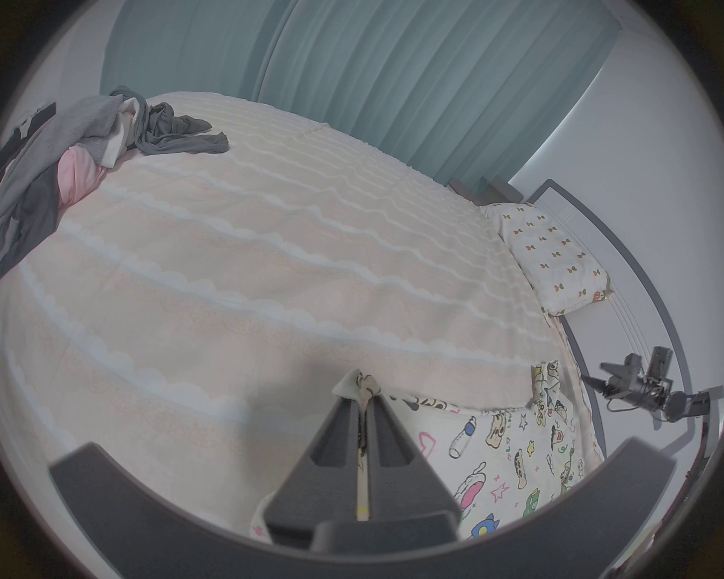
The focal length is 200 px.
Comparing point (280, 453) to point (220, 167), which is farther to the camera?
point (220, 167)

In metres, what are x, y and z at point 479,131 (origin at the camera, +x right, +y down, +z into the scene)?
(0.743, -0.985, 0.888)

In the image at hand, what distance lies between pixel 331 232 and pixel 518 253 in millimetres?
809

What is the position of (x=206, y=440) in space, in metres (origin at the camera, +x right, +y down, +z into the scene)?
(-0.091, 0.089, 0.077)

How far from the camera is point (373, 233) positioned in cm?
27.8

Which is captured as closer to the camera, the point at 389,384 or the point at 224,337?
the point at 224,337

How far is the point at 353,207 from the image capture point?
0.299 m

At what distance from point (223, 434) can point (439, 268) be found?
328 millimetres

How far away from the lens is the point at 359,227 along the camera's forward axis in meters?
0.271

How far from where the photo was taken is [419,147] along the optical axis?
98.9 centimetres

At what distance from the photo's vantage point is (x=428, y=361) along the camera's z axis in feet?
0.602

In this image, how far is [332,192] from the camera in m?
0.300

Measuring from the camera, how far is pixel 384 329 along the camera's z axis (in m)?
0.184

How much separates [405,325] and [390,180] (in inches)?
17.66

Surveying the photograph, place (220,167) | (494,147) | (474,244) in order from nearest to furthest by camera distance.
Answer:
1. (220,167)
2. (474,244)
3. (494,147)

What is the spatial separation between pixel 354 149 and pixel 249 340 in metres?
0.653

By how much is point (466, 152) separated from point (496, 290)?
1.167 m

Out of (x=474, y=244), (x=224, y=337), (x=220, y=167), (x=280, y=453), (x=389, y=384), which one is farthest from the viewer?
(x=474, y=244)

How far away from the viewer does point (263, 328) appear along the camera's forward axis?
135 millimetres

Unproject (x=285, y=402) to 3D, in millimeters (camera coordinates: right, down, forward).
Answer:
(-49, 74, 113)

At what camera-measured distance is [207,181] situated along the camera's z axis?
0.638 ft

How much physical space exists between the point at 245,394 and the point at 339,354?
75mm

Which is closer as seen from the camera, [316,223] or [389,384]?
[389,384]
